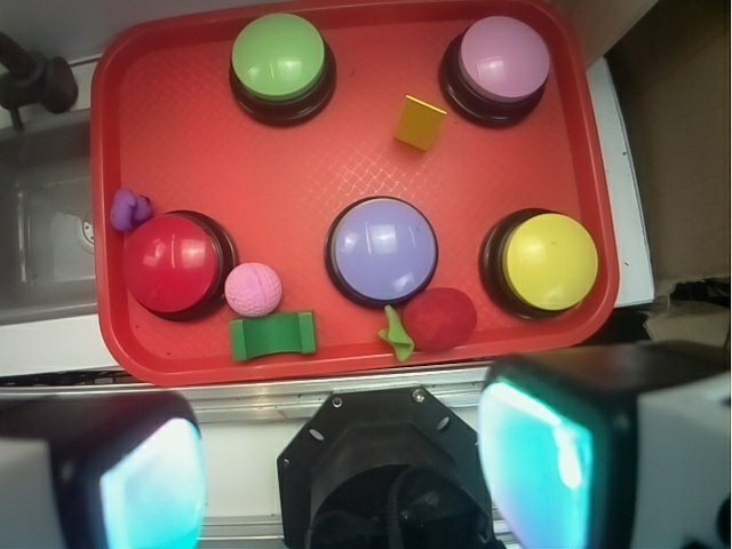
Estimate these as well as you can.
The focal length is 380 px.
[request] Guess how far the yellow button @ (550,261) is from the lens. A rough figure will do.
[reply] 26 cm
[request] How far is the yellow wedge block @ (420,121) from where the picture was taken? A rough figure will do.
[reply] 27 cm
[request] Guess how far the red strawberry toy @ (442,316) is from the lens. A rough figure will do.
[reply] 26 cm
[request] Can you tell how far the pink ball @ (254,287) is from the camera? A rough figure will do.
[reply] 26 cm
